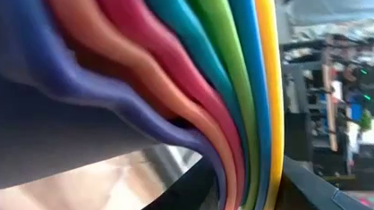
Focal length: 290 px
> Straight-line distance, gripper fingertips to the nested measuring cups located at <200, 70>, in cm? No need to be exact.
5cm
